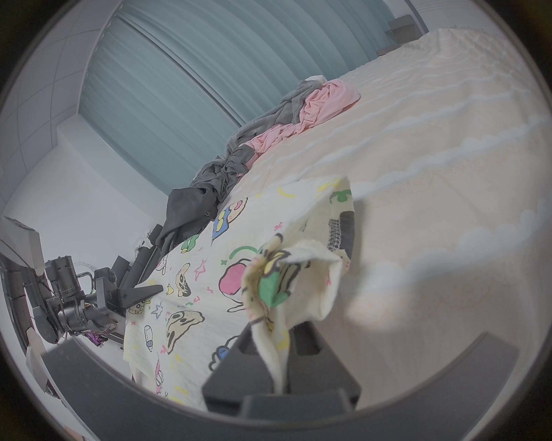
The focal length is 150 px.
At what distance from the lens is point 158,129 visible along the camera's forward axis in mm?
1205

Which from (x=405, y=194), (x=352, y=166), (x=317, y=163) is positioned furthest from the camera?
(x=317, y=163)

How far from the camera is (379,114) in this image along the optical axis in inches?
6.26

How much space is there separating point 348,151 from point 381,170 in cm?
6.2

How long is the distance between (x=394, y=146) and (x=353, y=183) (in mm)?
61

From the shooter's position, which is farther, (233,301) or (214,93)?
(214,93)

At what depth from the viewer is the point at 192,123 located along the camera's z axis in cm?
119.8

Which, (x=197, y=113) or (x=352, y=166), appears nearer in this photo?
(x=352, y=166)

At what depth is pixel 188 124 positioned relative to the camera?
47.43 inches

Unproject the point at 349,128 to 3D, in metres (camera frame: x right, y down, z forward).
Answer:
(0.113, -0.141, 0.189)

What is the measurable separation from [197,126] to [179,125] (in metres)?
0.21

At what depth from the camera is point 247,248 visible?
0.313 feet

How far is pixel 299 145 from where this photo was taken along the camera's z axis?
0.27m

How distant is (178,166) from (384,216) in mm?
2059

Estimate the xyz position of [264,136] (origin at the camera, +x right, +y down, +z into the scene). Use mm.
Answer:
(-31, -244, 395)

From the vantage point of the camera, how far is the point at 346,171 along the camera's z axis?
0.14 m

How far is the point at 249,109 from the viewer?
3.635ft

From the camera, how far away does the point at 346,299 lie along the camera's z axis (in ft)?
0.25

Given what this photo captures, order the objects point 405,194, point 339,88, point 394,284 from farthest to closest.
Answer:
point 339,88, point 405,194, point 394,284

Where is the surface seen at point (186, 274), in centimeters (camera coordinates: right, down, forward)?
(-9.2, 5.5, 13.6)

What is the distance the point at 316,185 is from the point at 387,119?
18.3 centimetres

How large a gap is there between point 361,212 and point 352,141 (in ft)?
0.39

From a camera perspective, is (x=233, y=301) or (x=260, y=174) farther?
(x=260, y=174)
